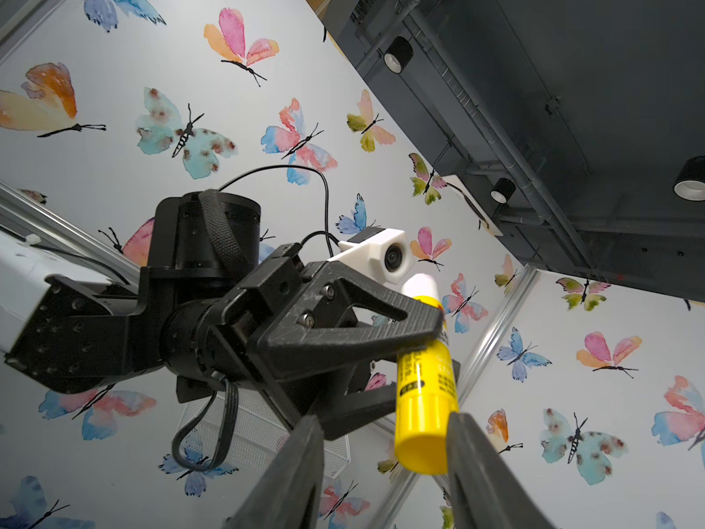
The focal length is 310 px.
Give me the range from the camera to pixel <632, 352>. Give it in cm.
56.9 centimeters.
What distance is there between pixel <81, 250> and pixel <574, 435> in cm?
91.8 centimeters.
does pixel <103, 166> sit further than 100 centimeters away from the lens
Yes or no?
No.
Pixel <550, 455> and pixel <81, 250>: which of them is farther from the lens?
Pixel <550, 455>.
Report the depth value at pixel <60, 452>. Give it in cm.
57.2 centimeters.
Range to pixel <305, 17> in cm?
59.1 centimeters.
How far into the scene is pixel <574, 435>, counting from the camera in cm?
57.9 centimeters.
